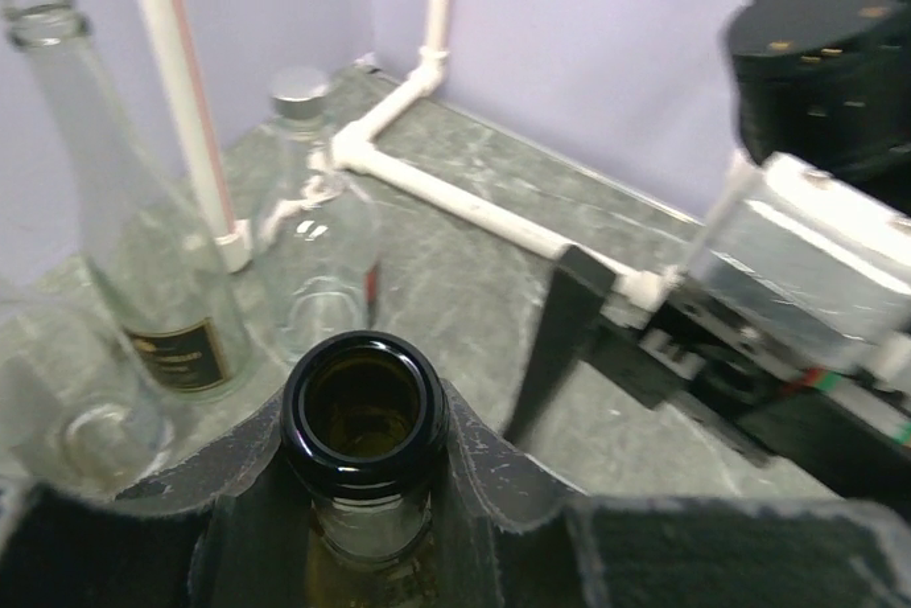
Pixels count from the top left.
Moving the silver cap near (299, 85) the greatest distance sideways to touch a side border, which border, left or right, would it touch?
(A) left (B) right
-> B
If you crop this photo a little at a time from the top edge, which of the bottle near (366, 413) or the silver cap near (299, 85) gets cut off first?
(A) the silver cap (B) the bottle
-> A
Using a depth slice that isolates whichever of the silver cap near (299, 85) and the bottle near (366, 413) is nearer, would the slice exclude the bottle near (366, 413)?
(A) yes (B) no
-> B
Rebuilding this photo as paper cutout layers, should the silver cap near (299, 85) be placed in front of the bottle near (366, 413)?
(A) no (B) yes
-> A
